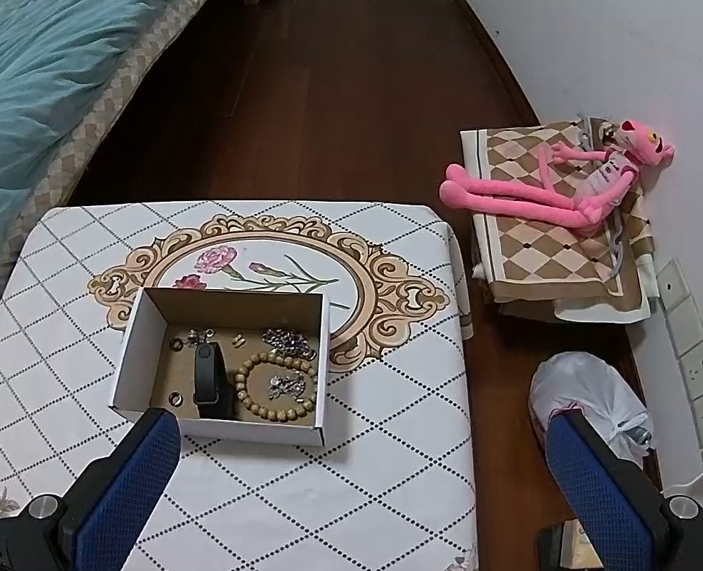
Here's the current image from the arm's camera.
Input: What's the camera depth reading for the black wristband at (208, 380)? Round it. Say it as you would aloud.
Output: thirty-six centimetres
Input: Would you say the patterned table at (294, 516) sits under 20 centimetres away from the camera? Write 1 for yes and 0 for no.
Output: 0
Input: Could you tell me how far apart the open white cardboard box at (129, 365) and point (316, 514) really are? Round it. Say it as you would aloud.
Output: twenty-one centimetres
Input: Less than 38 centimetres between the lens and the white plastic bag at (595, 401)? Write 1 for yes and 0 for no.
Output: 0
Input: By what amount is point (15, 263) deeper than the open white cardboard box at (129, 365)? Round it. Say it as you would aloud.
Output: sixteen centimetres
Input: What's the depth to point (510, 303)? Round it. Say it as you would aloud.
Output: eighty-four centimetres
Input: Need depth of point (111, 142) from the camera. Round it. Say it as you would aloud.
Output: one hundred thirty centimetres
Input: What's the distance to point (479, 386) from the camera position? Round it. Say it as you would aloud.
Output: eighty-eight centimetres
